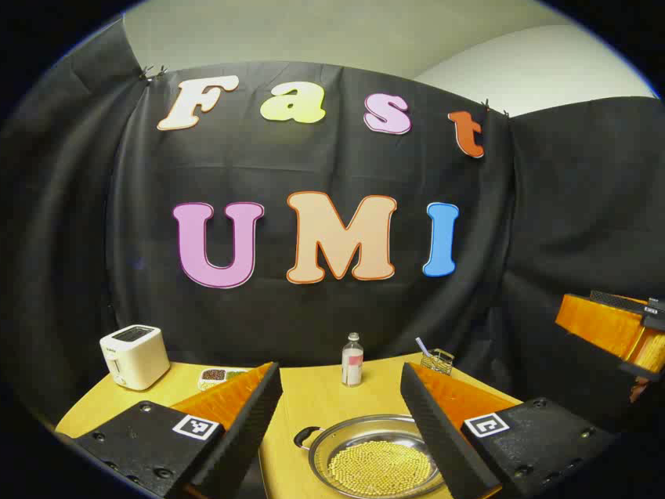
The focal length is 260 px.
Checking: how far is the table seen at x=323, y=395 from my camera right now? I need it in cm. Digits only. 55.9
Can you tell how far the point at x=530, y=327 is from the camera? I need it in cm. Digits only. 70.5
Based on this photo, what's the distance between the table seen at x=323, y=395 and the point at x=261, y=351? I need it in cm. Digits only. 27.9
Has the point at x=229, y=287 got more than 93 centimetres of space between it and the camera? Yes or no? No
